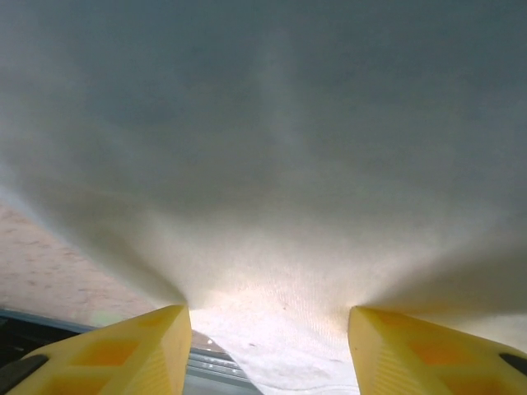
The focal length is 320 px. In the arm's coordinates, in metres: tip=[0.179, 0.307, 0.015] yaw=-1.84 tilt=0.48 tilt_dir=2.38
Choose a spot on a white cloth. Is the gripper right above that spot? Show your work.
White cloth: pixel (277, 164)
Spot straight below the gripper: (274, 301)
Gap right in the image ≈ -0.001 m
Gap up in the image ≈ 0.051 m
Image right, in the arm's axes = (cos(yaw), sin(yaw)) = (cos(-1.84), sin(-1.84)) = (-0.266, -0.964)
Image up, in the arm's axes = (-sin(yaw), cos(yaw)) = (0.964, -0.266)
Move = gap right * image right + gap up * image up = -0.001 * (-0.266, -0.964) + 0.051 * (0.964, -0.266) = (0.049, -0.013) m
Goal = tip + move = (0.179, 0.307) + (0.049, -0.013) = (0.228, 0.294) m
Distance to move = sqrt(0.049^2 + (-0.013)^2) = 0.051 m
Lined up (within 0.02 m)? 0.051 >= 0.02, so no
